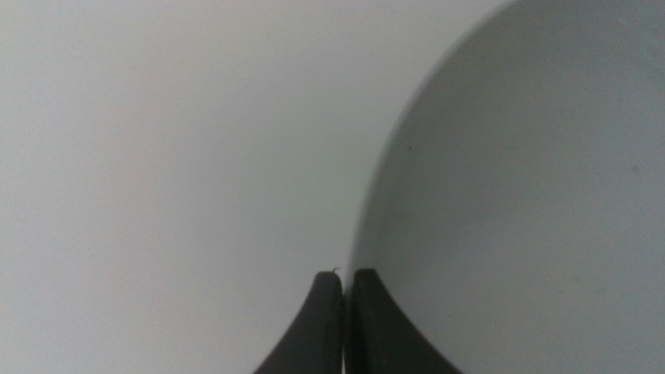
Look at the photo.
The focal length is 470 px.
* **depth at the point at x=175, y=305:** 22.2 centimeters.
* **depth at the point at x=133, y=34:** 22.1 centimeters.
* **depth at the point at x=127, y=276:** 22.0 centimeters.
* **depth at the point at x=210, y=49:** 22.3 centimeters.
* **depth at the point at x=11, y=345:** 21.7 centimeters.
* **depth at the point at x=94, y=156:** 22.0 centimeters.
